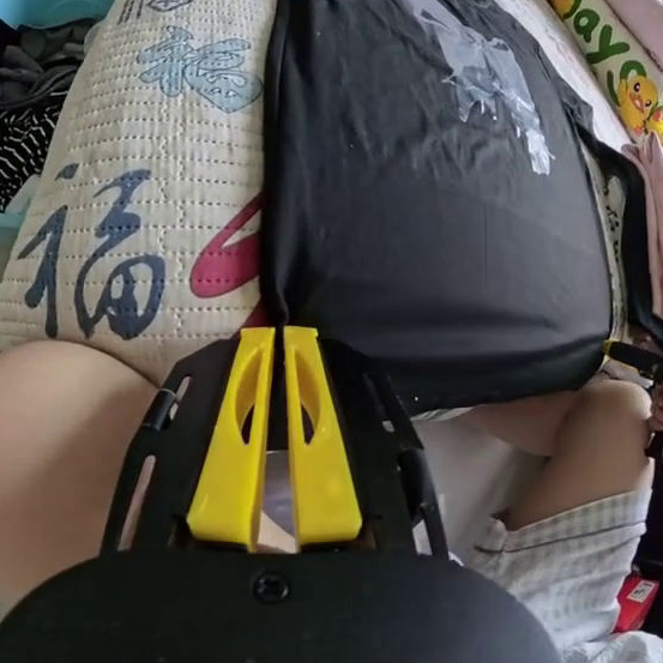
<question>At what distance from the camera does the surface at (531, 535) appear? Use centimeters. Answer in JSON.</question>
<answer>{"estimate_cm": 32.5}</answer>
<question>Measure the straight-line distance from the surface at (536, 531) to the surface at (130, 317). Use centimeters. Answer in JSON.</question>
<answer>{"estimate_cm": 46.2}</answer>
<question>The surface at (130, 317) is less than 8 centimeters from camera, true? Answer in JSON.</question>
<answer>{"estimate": false}</answer>
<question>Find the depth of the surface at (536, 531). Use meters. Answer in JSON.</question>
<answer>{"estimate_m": 0.324}</answer>
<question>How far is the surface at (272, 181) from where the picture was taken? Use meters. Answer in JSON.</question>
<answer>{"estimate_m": 0.175}</answer>
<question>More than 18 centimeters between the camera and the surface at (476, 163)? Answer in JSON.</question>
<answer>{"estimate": true}</answer>
